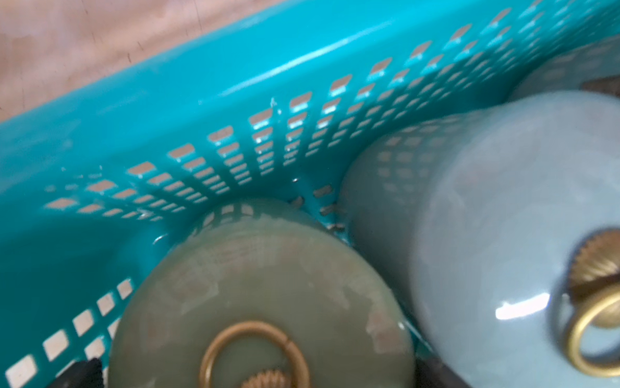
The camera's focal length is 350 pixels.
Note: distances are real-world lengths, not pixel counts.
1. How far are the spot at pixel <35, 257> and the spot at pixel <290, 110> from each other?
0.088 m
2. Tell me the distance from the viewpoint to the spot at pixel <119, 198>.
0.095 m
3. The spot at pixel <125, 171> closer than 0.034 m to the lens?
no
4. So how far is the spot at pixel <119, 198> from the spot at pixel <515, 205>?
0.105 m
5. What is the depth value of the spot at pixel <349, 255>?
0.092 m
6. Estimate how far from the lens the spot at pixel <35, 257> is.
0.097 m
